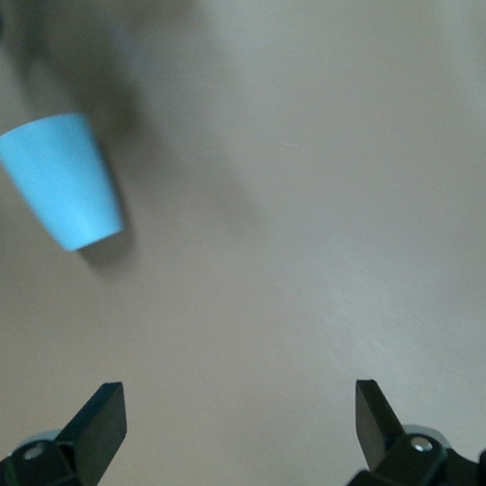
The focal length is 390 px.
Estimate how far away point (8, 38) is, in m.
0.37
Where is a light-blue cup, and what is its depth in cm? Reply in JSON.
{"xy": [49, 156], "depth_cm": 32.3}
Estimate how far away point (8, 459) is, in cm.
10.2
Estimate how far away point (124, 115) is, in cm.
37.8
